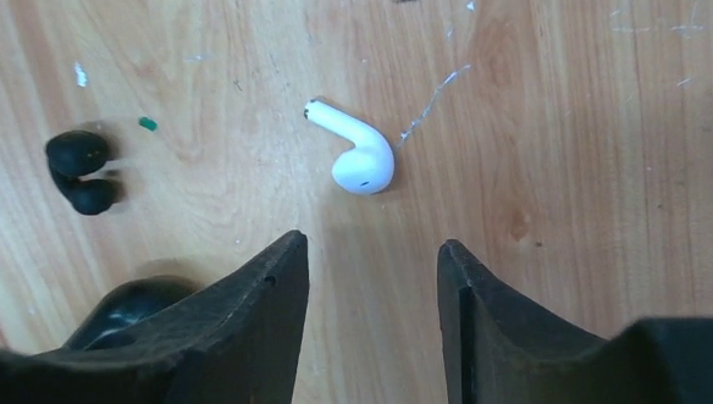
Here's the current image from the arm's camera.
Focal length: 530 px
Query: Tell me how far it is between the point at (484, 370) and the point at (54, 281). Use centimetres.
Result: ~17 centimetres
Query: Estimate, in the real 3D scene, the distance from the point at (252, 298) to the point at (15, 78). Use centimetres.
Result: ~13 centimetres
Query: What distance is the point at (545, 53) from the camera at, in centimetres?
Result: ~14 centimetres
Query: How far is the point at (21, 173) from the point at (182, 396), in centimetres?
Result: ~15 centimetres
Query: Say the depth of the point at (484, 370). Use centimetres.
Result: ~7 centimetres
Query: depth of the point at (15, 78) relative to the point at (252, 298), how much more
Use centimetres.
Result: ~7 centimetres
